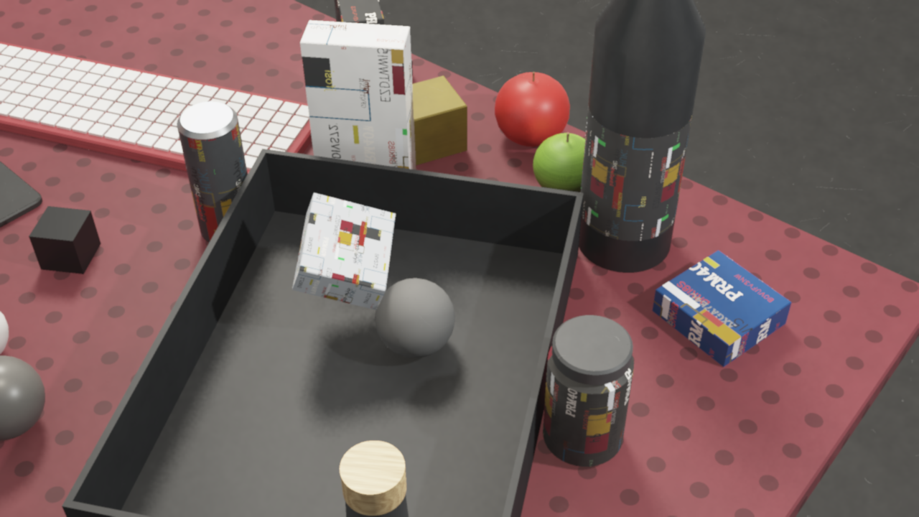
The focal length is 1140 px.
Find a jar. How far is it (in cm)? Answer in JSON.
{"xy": [587, 390], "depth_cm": 82.2}
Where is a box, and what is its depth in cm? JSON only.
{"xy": [721, 307], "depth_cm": 97.3}
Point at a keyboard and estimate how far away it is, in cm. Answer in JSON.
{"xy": [131, 108], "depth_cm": 120.4}
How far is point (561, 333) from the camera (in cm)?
83.7
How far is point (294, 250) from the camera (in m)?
1.065
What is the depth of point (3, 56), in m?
1.275
